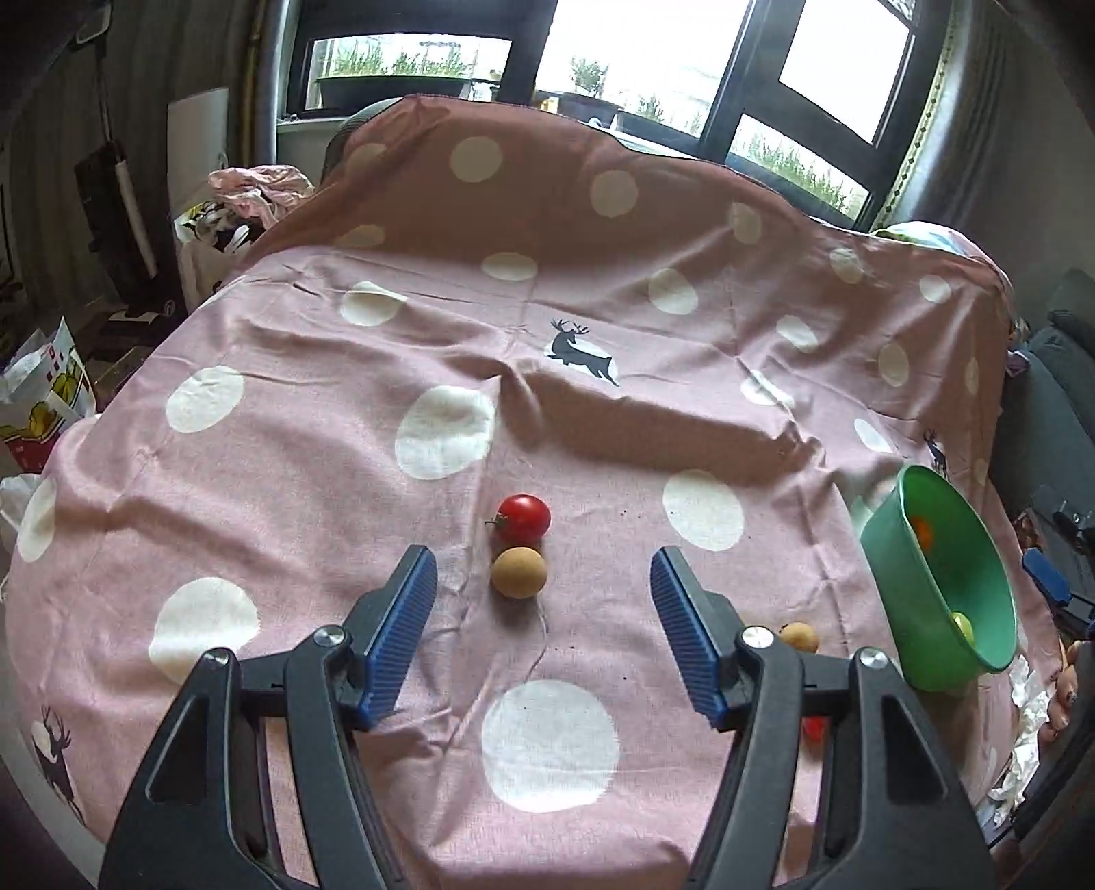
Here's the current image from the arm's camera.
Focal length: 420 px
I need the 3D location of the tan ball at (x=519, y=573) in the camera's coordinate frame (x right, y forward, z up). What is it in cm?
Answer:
-1.5, 20.0, -6.1
